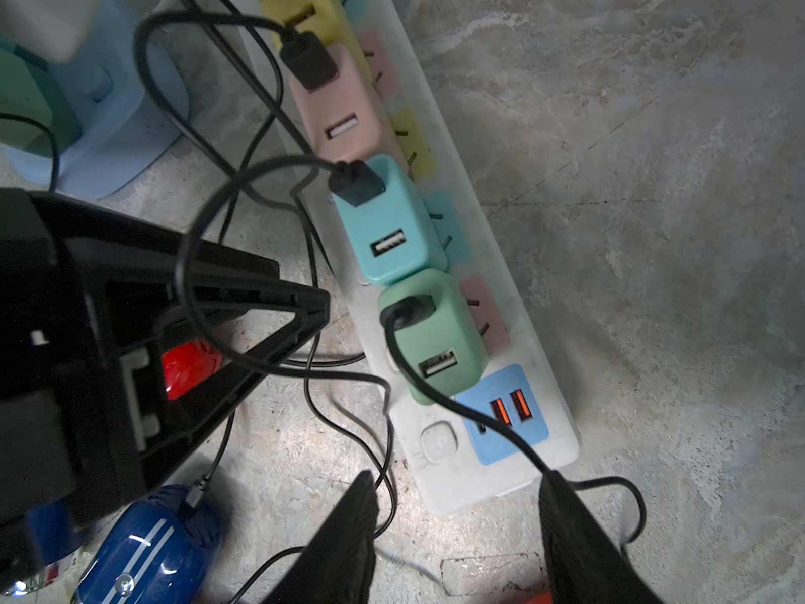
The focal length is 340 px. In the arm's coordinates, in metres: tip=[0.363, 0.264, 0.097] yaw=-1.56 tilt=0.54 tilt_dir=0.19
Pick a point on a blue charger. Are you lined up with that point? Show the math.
Blue charger: at (390, 231)
Spot straight below the gripper: (466, 426)
Error right in the picture: about -0.024 m
Error up in the picture: about 0.073 m
Picture right, in the arm's axes = (cos(yaw), sin(yaw)) = (cos(-1.56), sin(-1.56)) = (0.011, -1.000)
Picture up, in the arm's axes = (-sin(yaw), cos(yaw)) = (1.000, 0.011)
Move = error right * picture right + error up * picture up = -0.024 * (0.011, -1.000) + 0.073 * (1.000, 0.011) = (0.073, 0.025) m
Goal = tip + move = (0.363, 0.264) + (0.073, 0.025) = (0.436, 0.289) m
Distance to move = sqrt(0.073^2 + 0.025^2) = 0.077 m
Lined up (within 0.02 m)? 0.077 >= 0.02, so no
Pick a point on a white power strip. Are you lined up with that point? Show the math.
White power strip: at (454, 481)
Spot straight below the gripper: (466, 426)
Error right in the picture: about -0.005 m
Error up in the picture: about -0.024 m
Picture right, in the arm's axes = (cos(yaw), sin(yaw)) = (cos(-1.56), sin(-1.56)) = (0.011, -1.000)
Picture up, in the arm's axes = (-sin(yaw), cos(yaw)) = (1.000, 0.011)
Move = error right * picture right + error up * picture up = -0.005 * (0.011, -1.000) + (-0.024) * (1.000, 0.011) = (-0.024, 0.005) m
Goal = tip + move = (0.363, 0.264) + (-0.024, 0.005) = (0.339, 0.269) m
Distance to move = sqrt((-0.024)^2 + 0.005^2) = 0.025 m
Lined up (within 0.02 m)? 0.025 >= 0.02, so no
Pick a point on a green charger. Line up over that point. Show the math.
Green charger: at (440, 345)
Spot straight below the gripper: (466, 426)
Error right in the picture: about -0.007 m
Error up in the picture: about 0.037 m
Picture right, in the arm's axes = (cos(yaw), sin(yaw)) = (cos(-1.56), sin(-1.56)) = (0.011, -1.000)
Picture up, in the arm's axes = (-sin(yaw), cos(yaw)) = (1.000, 0.011)
Move = error right * picture right + error up * picture up = -0.007 * (0.011, -1.000) + 0.037 * (1.000, 0.011) = (0.037, 0.007) m
Goal = tip + move = (0.363, 0.264) + (0.037, 0.007) = (0.400, 0.271) m
Distance to move = sqrt(0.037^2 + 0.007^2) = 0.038 m
Already lined up (within 0.02 m)? 0.038 >= 0.02, so no
